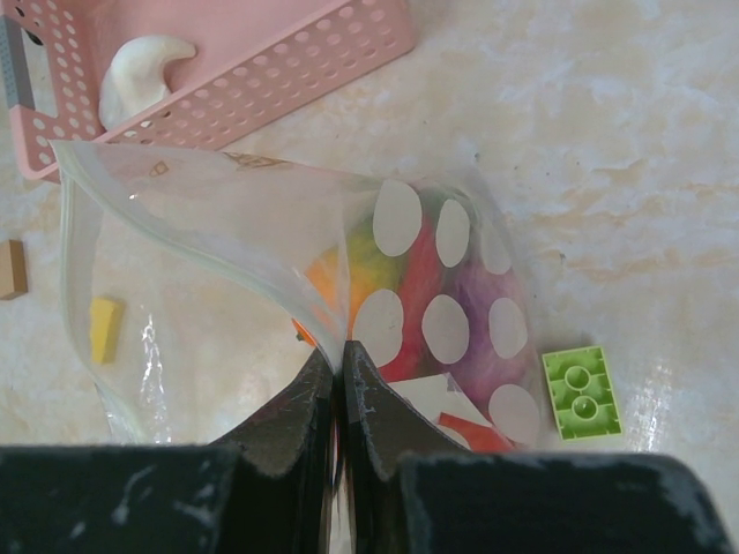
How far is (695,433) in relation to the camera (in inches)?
10.66

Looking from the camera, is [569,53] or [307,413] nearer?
[307,413]

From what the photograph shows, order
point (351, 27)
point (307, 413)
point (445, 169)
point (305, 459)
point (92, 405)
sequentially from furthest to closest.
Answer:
point (92, 405) → point (445, 169) → point (351, 27) → point (307, 413) → point (305, 459)

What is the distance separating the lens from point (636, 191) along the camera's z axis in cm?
29.6

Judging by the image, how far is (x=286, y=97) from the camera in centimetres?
35.1

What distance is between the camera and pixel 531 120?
320mm

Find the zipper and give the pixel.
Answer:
[222, 268]

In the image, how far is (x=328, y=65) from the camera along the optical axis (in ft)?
1.082

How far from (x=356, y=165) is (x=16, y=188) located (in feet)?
1.118

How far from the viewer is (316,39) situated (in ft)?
0.987

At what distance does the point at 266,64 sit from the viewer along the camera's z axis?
305 millimetres

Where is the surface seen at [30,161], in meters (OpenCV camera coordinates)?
(-0.239, -0.082, 0.341)

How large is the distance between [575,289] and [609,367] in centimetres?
4.8

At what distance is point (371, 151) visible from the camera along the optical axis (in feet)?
1.152

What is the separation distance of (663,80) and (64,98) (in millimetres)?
430

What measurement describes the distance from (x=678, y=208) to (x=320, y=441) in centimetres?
27.8

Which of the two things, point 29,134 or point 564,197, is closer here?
point 564,197

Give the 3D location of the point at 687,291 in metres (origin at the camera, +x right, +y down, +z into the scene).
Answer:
(0.177, 0.008, 0.281)
